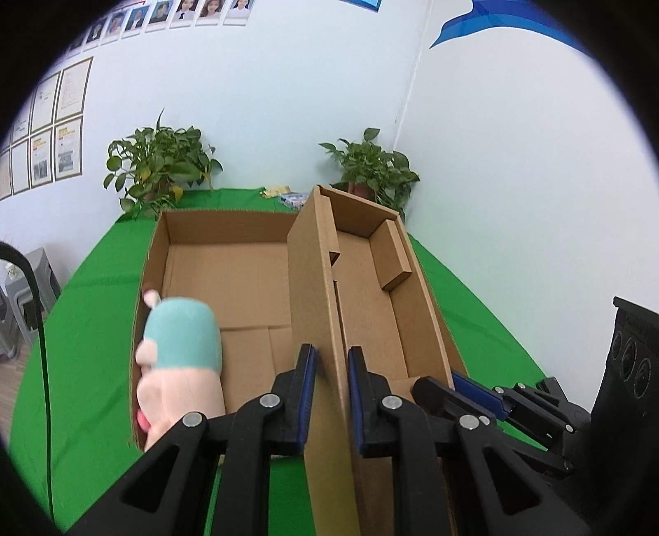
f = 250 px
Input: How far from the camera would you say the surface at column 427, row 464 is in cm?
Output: Close to 4.8 centimeters.
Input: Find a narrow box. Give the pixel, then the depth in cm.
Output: column 371, row 297, 19.0 centimeters
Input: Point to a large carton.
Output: column 231, row 285
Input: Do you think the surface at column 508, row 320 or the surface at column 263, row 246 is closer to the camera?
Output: The surface at column 263, row 246.
